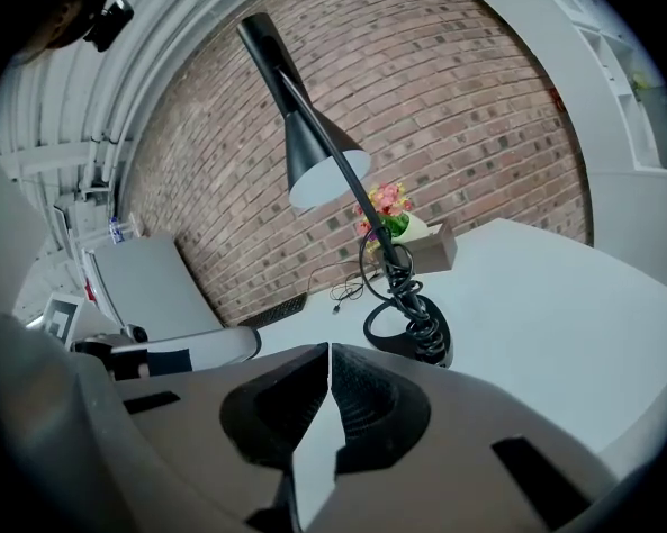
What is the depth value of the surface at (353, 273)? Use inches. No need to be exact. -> 27 inches
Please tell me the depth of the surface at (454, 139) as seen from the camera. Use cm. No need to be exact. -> 42 centimeters
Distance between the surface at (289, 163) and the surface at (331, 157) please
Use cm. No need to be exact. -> 6 centimeters
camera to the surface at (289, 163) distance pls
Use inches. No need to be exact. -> 8 inches
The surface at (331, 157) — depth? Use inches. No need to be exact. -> 7 inches
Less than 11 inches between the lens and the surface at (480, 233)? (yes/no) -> no
